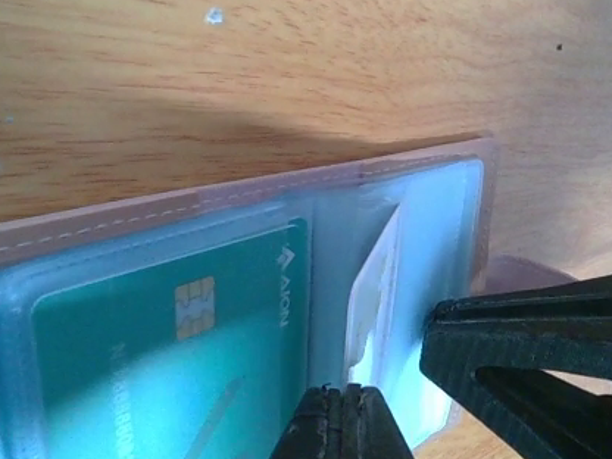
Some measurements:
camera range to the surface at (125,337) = 0.098 metres.
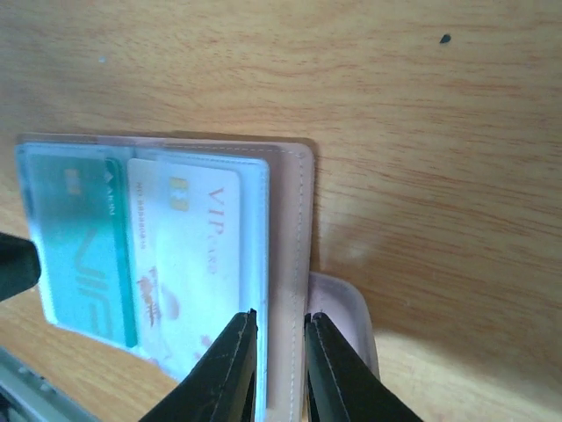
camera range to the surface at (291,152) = 0.104 metres.
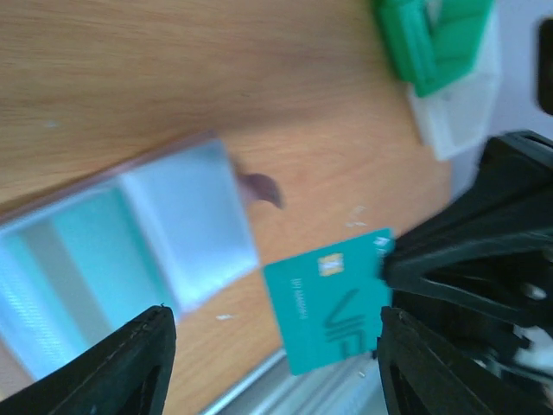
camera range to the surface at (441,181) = 0.606 metres.
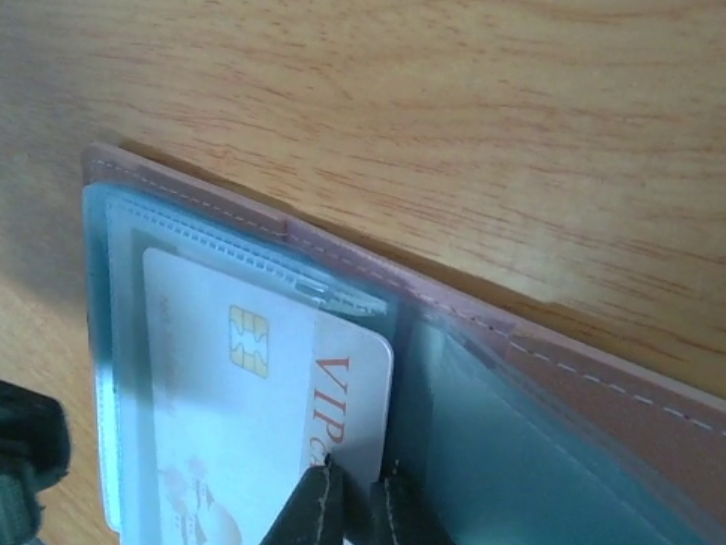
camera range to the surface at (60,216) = 0.149 metres.
